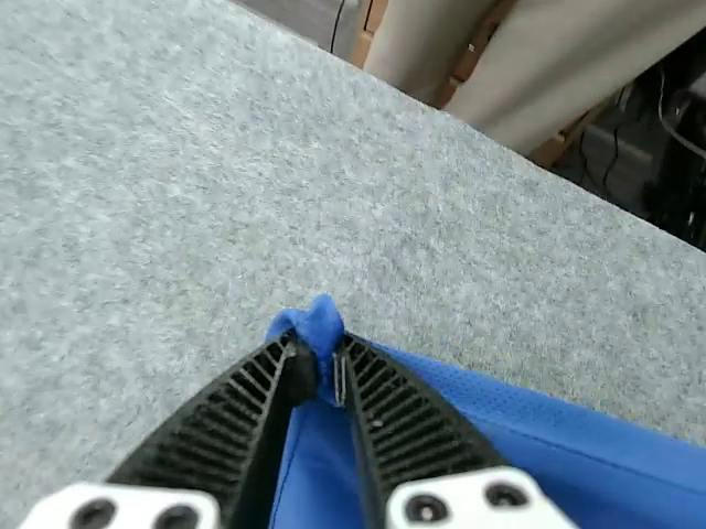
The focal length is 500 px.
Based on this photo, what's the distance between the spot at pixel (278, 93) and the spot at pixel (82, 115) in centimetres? 11.4 centimetres.
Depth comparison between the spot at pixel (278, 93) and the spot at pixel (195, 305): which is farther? The spot at pixel (278, 93).
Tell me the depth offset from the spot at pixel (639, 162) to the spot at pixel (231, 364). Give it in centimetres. -81.7 centimetres.
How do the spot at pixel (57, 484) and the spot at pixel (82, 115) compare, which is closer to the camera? The spot at pixel (57, 484).
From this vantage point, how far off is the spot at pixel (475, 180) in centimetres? 29.5 centimetres.
